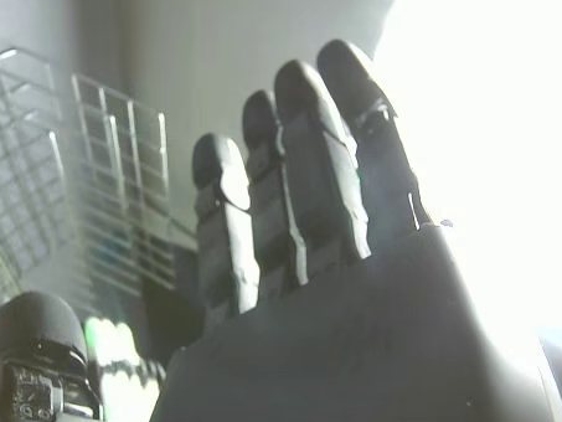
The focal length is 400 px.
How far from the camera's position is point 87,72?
373mm

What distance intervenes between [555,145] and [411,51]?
0.547 ft

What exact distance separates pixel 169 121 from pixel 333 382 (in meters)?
0.426

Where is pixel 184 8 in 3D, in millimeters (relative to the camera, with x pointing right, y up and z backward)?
(-89, 187, -371)

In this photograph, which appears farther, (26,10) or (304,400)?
(26,10)

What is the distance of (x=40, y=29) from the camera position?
0.315 m

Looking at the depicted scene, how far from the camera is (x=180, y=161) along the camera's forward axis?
0.485 m

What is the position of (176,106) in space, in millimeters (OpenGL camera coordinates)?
(-113, 114, -437)

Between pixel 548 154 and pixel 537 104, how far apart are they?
0.057 meters

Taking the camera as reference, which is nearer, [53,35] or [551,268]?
[53,35]

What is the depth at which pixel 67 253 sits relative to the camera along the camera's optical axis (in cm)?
45.5

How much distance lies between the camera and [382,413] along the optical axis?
0.060 m

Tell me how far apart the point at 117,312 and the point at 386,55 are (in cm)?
52.0

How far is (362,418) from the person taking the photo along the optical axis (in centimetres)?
6.1

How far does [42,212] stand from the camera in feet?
1.293

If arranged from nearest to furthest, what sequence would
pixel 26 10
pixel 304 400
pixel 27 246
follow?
pixel 304 400, pixel 26 10, pixel 27 246

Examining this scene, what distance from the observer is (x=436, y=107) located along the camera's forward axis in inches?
15.04

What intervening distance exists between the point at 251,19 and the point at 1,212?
282mm

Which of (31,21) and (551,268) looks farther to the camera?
(551,268)

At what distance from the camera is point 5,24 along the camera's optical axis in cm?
28.8

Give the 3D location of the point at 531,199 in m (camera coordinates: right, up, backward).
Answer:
(0.261, 0.012, -0.426)

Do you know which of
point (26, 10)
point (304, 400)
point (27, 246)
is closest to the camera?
point (304, 400)

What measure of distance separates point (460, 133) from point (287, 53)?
18.2 cm
